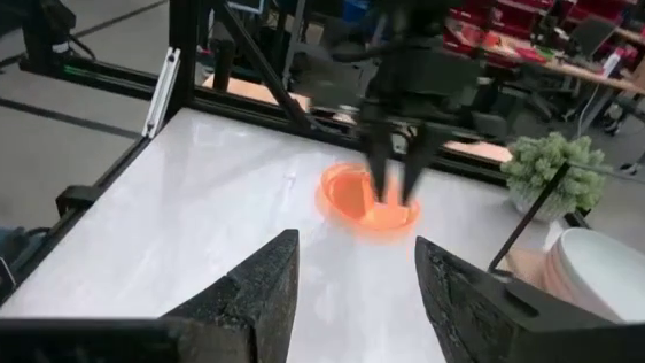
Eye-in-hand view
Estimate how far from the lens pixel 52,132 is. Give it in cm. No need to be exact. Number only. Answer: 175
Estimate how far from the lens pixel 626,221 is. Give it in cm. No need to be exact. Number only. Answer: 242
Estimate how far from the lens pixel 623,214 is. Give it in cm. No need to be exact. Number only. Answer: 249
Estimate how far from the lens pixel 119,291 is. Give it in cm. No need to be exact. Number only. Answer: 35
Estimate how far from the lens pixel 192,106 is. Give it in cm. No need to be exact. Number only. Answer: 65
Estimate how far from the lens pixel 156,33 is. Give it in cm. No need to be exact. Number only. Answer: 299
